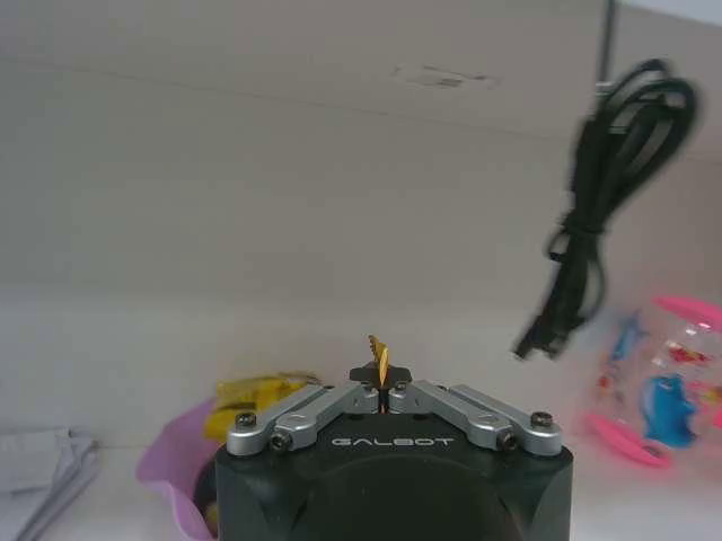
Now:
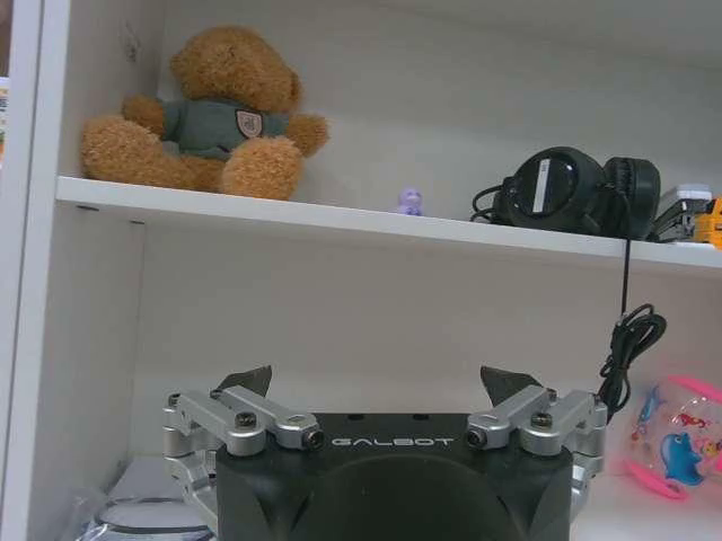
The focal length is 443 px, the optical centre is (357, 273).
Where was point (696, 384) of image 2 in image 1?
[695, 305]
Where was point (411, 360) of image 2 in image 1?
[272, 272]
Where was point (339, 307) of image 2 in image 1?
[147, 185]
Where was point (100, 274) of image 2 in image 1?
out of view
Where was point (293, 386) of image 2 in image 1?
[78, 311]
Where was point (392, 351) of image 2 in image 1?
[240, 257]
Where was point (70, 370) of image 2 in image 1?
out of view
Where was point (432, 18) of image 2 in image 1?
out of view
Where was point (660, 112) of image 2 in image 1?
out of view
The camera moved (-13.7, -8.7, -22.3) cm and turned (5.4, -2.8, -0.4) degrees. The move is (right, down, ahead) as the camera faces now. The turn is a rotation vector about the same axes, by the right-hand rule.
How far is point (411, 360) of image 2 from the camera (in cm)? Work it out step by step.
In image 1: (272, 272)
Lens distortion: small
Corrected for the turn = (272, 272) rotated by (-5.4, 2.8, 0.4) degrees = (294, 313)
Shift in x = 294 − 411 = -117 px
Pixels from centre = 294 − 357 = -63 px
Depth = (focal length × move right − pixels from centre × move ahead) / shift = (443 × (-13.7) − (-63) × (-22.3)) / (-117) = (-6069.1 − 1404.9) / (-117) = -7474 / (-117) = 63.9 cm
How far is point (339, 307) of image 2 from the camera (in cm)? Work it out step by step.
In image 1: (147, 185)
Lens distortion: small
Corrected for the turn = (147, 185) rotated by (-5.4, 2.8, 0.4) degrees = (176, 228)
Shift in x = 176 − 339 = -163 px
Pixels from centre = 176 − 357 = -181 px
Depth = (focal length × move right − pixels from centre × move ahead) / shift = (443 × (-13.7) − (-181) × (-22.3)) / (-163) = (-6069.1 − 4036.3) / (-163) = -10105.4 / (-163) = 62.0 cm
